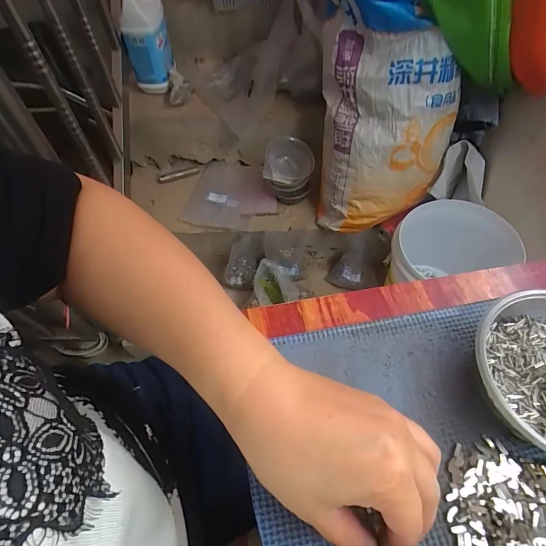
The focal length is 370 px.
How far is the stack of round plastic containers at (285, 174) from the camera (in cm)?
97.0
